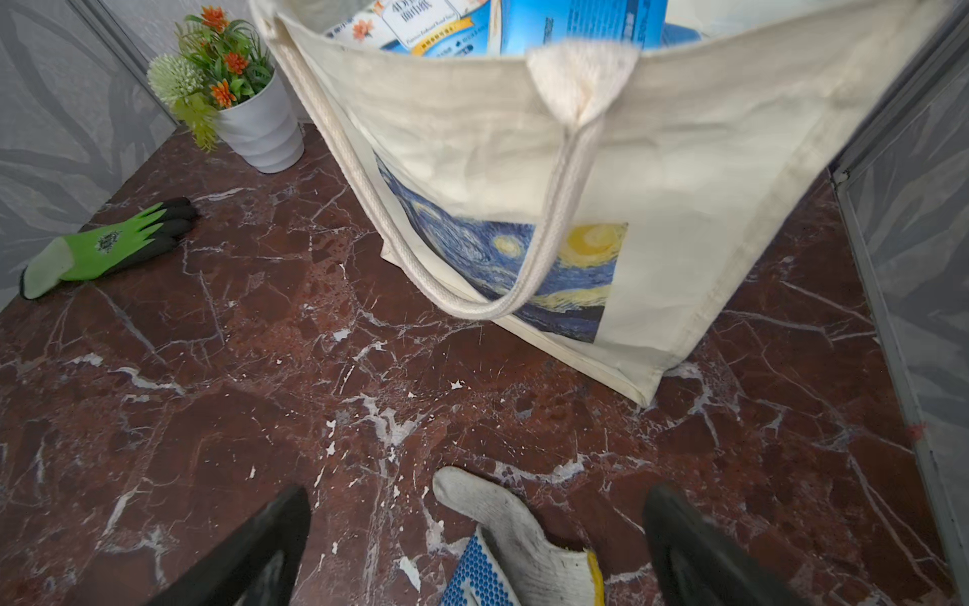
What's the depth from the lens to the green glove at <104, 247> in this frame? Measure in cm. 51.7
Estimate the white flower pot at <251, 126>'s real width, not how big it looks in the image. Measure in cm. 11.0
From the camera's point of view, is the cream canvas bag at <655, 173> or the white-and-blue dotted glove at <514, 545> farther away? white-and-blue dotted glove
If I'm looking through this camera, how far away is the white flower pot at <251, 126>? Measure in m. 0.499
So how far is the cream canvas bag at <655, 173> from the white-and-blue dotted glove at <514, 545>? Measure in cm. 28.4
